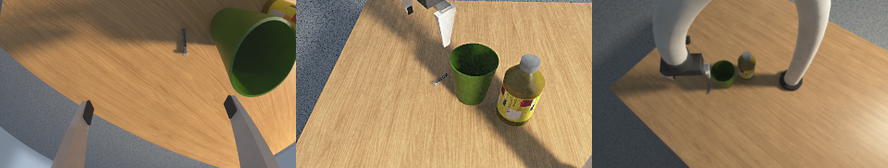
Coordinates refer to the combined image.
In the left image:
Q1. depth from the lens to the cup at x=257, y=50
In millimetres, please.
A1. 153 millimetres

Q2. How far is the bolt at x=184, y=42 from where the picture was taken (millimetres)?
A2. 194 millimetres

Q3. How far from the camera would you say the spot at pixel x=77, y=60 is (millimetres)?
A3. 230 millimetres

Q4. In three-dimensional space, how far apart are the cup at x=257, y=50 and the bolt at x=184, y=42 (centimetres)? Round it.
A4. 11 centimetres

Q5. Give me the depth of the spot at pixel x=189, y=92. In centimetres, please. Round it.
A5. 26 centimetres

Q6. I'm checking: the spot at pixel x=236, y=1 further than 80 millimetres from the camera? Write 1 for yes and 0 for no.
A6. 1

